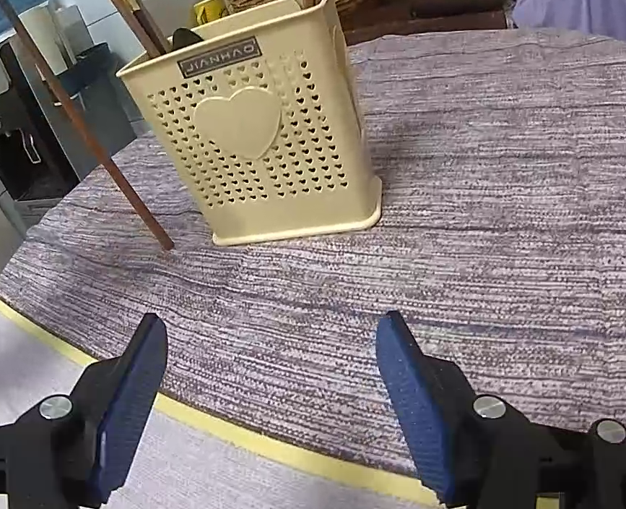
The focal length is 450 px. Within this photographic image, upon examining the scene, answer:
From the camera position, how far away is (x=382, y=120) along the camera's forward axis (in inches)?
16.45

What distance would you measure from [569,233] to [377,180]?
0.501ft

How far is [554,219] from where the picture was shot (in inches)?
10.03

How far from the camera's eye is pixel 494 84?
0.403 metres

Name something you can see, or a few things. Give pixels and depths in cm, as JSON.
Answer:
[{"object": "cream utensil holder", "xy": [256, 130], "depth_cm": 26.4}, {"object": "table", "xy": [559, 210], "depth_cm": 25.9}]

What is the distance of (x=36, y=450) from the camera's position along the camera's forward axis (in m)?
0.063

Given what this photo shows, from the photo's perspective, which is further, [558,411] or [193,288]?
[193,288]

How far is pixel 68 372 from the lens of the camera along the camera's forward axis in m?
0.278

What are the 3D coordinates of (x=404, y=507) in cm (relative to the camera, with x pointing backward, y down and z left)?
(-16.5, 10.8, -4.1)

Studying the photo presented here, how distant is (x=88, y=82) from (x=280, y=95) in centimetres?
82.9

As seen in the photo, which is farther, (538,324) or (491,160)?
(491,160)

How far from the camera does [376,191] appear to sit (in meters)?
0.319

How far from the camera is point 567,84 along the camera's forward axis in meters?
0.362

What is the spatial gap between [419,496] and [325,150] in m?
0.201

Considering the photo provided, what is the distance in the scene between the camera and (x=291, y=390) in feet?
0.749

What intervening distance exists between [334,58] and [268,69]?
0.038 meters

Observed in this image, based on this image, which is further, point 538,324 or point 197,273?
point 197,273

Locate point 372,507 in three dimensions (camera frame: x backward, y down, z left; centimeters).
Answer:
(-16.9, 11.0, -2.8)
